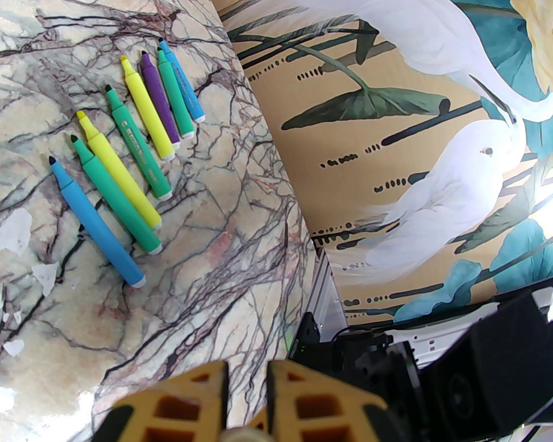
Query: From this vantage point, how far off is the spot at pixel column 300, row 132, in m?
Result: 0.655 m
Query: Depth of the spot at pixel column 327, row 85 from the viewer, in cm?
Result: 60.1 cm
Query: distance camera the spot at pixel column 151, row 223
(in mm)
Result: 260 mm
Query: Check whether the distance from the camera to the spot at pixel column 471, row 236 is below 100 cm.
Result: yes
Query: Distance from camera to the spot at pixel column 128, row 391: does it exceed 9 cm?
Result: yes
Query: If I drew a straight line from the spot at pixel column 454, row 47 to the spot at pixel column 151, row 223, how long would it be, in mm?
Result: 630 mm
